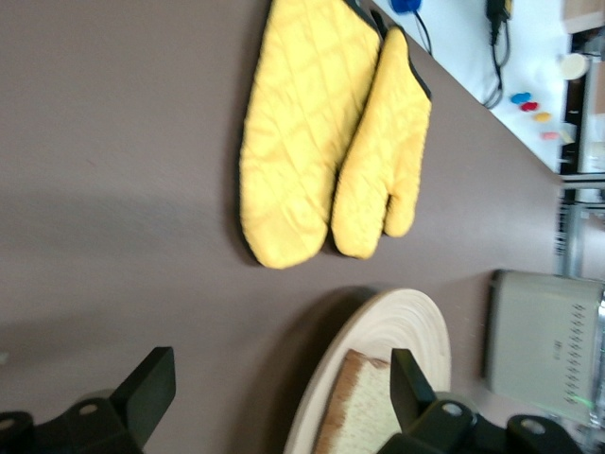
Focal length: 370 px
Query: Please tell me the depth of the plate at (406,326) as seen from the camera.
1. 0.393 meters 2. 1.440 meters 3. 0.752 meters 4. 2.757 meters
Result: 1
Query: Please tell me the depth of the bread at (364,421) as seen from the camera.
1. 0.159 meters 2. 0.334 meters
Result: 2
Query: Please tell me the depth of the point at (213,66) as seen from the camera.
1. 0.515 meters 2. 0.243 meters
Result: 2
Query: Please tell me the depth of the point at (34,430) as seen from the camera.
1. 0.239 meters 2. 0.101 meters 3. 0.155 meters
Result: 2
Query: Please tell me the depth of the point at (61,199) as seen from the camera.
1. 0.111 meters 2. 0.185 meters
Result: 2
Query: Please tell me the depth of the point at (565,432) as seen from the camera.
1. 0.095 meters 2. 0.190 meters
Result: 1
